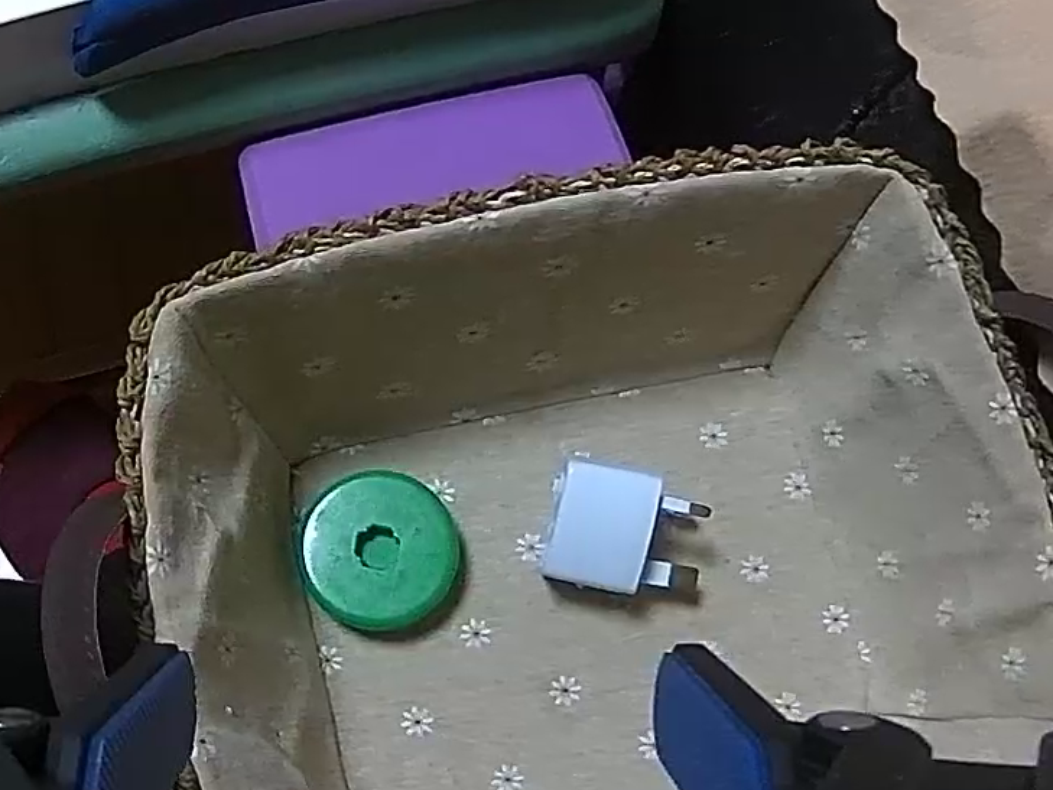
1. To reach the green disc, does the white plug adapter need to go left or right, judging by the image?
left
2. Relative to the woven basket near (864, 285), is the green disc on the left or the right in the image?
left
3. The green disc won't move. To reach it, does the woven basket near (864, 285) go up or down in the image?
down
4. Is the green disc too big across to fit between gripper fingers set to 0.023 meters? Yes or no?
yes
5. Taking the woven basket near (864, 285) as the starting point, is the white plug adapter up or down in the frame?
down
